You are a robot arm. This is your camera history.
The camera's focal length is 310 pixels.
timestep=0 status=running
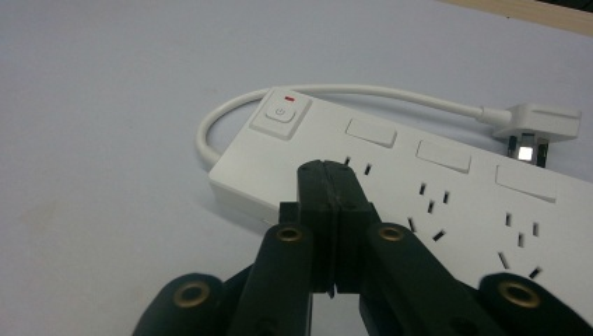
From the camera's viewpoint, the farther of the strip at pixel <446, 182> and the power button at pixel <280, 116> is the power button.
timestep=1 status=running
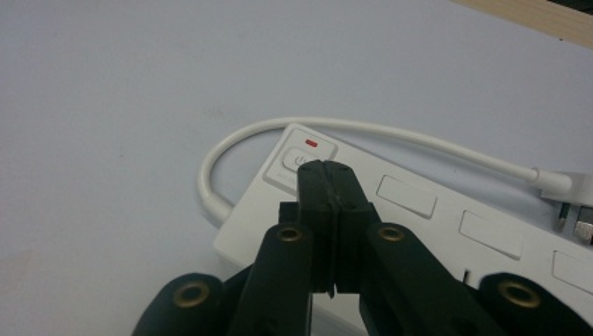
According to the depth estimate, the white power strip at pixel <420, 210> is 15.4 centimeters from the camera.
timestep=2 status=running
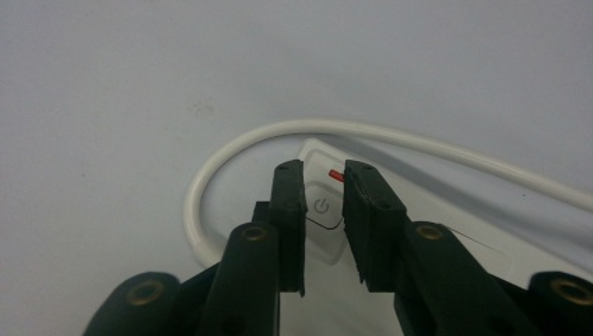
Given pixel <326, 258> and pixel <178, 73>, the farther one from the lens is pixel <178, 73>.
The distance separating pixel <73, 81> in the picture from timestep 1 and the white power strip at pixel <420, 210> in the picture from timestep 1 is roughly 25.5 centimeters.
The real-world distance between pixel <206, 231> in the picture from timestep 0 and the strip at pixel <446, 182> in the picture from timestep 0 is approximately 14.1 centimeters.
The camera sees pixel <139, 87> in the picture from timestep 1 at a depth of 22.3 centimeters.
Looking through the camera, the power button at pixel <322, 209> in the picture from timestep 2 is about 11.4 centimeters away.
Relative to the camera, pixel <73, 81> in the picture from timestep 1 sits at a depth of 22.5 centimeters.
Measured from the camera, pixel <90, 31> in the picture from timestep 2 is 17.0 centimeters away.
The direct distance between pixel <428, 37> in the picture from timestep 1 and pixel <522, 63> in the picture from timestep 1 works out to 7.6 centimeters.
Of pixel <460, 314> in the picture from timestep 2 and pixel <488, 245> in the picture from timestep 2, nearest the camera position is pixel <460, 314> in the picture from timestep 2.
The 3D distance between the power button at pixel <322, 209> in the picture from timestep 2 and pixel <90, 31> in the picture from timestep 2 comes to 16.6 centimeters.
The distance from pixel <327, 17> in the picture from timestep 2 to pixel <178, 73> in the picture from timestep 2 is 8.8 centimeters.
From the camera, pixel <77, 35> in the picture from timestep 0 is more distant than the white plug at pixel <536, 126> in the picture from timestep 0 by 11.6 centimeters.
